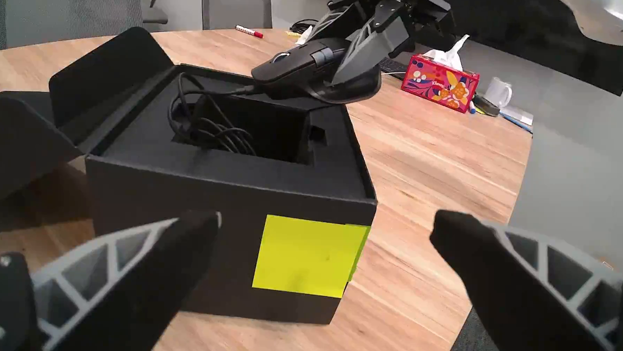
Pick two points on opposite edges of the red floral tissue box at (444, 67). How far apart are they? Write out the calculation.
True size ≈ 22.5 cm
Endpoints: (413, 55), (479, 81)
Size in the image = √((479 - 413)² + (81 - 55)²) = 71 px
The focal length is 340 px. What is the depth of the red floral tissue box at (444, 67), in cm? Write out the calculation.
Distance = focal length × true size / size in the image = 340 × 22.5 / 71 = 107.7 cm
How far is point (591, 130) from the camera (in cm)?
123.6
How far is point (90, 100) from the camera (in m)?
0.409
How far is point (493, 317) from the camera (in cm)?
8.1
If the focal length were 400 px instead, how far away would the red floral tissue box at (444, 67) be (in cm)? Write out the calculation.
Distance = focal length × true size / size in the image = 400 × 22.5 / 71 = 126.8 cm
